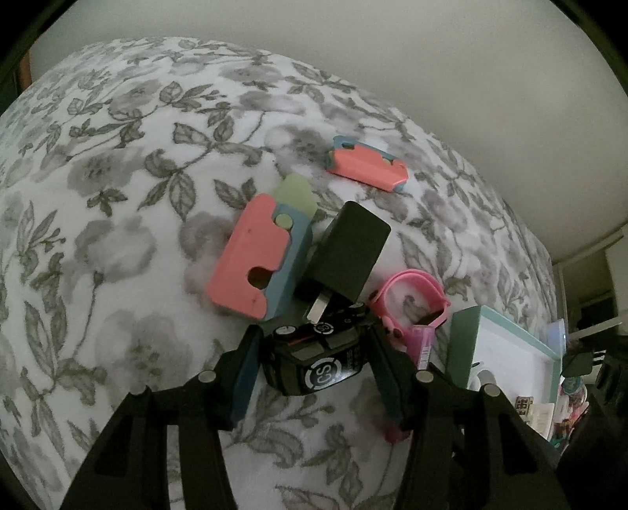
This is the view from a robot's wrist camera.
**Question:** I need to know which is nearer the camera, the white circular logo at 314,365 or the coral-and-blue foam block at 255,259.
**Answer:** The white circular logo is closer.

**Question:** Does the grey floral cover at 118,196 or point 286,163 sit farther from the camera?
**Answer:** point 286,163

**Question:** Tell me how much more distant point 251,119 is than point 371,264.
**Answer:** About 56 mm further away.

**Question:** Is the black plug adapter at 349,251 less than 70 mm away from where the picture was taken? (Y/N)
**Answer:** N

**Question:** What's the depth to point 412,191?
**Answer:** Around 214 mm.

